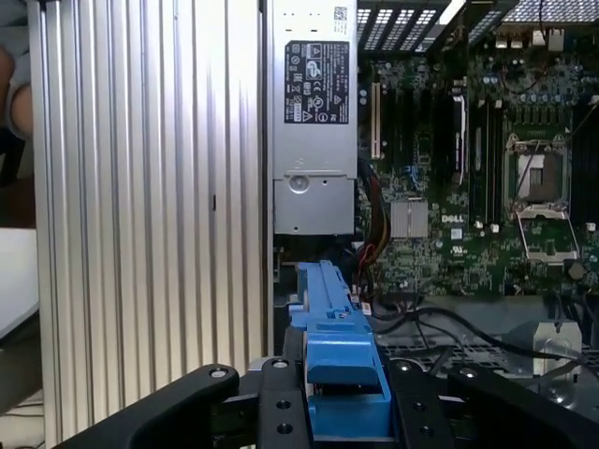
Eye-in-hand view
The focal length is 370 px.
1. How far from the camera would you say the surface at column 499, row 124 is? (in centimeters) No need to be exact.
The camera is 44 cm from the surface at column 499, row 124.
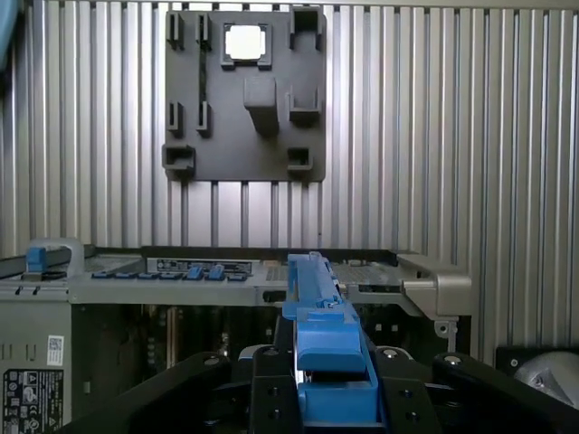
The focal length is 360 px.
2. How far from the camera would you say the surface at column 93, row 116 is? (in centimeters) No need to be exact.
The camera is 46 cm from the surface at column 93, row 116.
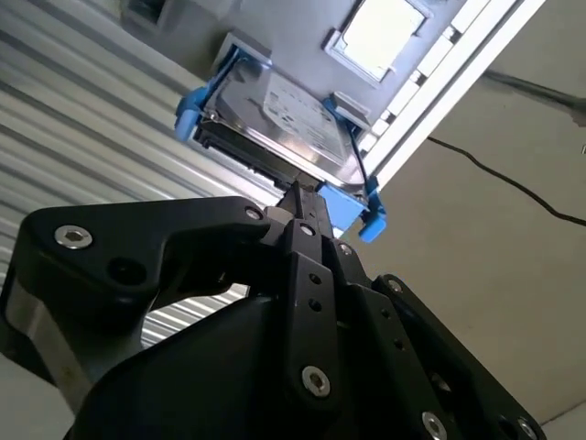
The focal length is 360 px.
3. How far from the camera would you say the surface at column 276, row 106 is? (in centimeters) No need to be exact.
The camera is 22 cm from the surface at column 276, row 106.
